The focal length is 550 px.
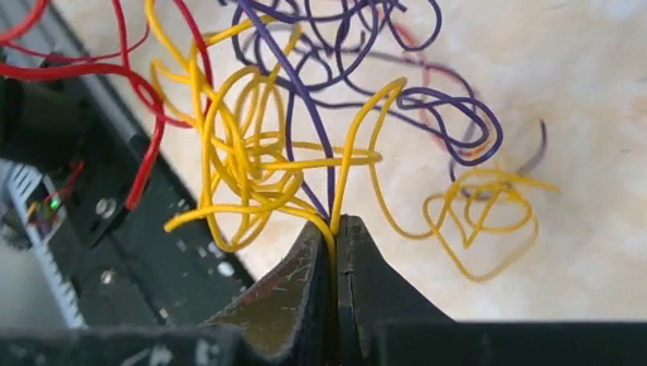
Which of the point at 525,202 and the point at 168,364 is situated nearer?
the point at 168,364

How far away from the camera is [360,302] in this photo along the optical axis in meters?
0.087

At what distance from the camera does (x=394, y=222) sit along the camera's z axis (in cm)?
30.1

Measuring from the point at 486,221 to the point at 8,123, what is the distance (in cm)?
32.6

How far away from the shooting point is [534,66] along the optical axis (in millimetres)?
278

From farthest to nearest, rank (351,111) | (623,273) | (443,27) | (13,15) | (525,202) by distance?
1. (13,15)
2. (351,111)
3. (443,27)
4. (525,202)
5. (623,273)

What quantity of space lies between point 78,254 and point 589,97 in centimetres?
36.6

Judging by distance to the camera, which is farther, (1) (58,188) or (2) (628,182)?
(1) (58,188)

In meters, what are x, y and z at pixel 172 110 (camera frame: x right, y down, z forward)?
(-0.112, -0.054, 0.410)

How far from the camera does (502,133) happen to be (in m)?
0.279

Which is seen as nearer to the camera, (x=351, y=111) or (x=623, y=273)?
(x=623, y=273)

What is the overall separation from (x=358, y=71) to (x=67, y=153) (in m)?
0.250

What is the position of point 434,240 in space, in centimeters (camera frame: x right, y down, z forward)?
(5.9, 3.0, 28.7)

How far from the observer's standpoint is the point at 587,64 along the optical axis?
0.865ft

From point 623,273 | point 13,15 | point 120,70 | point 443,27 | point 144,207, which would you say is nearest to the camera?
point 623,273

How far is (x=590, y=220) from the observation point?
0.815ft

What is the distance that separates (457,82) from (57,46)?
1.313 feet

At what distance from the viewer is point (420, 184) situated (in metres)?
0.297

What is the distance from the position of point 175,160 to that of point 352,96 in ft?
0.480

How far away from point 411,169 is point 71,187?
0.283m

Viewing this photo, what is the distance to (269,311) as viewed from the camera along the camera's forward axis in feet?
0.274

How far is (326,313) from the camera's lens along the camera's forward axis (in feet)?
0.272

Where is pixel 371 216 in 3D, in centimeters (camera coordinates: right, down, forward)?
(2.8, 1.8, 30.9)
